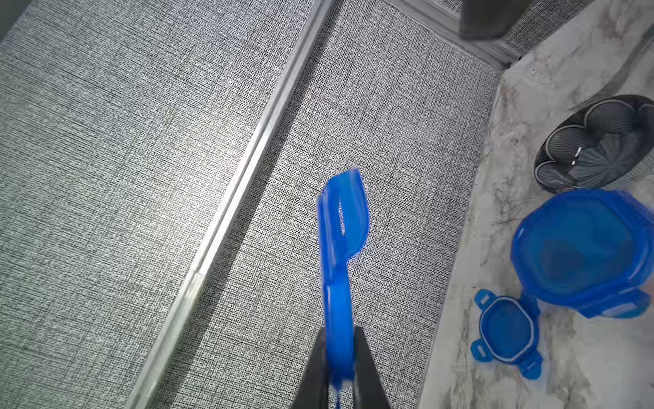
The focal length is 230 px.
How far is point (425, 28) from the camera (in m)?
0.57
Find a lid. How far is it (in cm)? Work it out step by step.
Pixel: (584, 240)
Edges: (570, 191), (597, 296)
Size in the image = sqrt((597 - 570)**2 + (296 - 191)**2) = 108 px
Physical size ~ 7.4 cm
Distance from the camera = focal length * physical size / size in the image = 230 * 7.4 / 108 = 15.8 cm
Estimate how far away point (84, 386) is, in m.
0.37
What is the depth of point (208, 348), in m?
0.42
